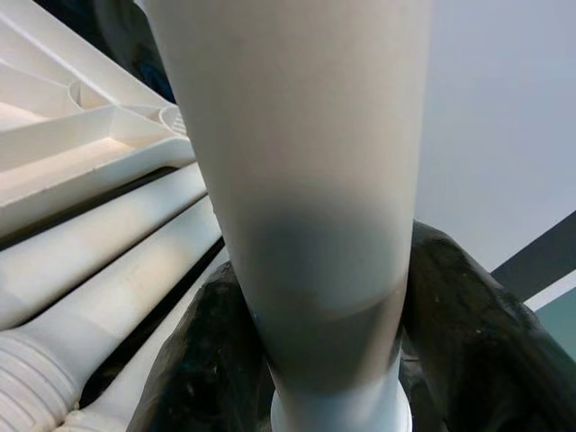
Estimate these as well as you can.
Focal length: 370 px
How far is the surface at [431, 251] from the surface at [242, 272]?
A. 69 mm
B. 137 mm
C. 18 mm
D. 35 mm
D. 35 mm
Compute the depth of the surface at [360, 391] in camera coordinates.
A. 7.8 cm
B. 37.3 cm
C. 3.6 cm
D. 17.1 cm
A. 7.8 cm
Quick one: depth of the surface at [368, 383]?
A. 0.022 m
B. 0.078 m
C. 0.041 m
B. 0.078 m
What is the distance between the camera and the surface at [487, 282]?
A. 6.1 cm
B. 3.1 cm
A. 6.1 cm
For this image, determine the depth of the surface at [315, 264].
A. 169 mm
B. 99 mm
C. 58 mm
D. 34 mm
C. 58 mm
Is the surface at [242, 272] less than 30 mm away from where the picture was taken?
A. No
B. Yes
A. No
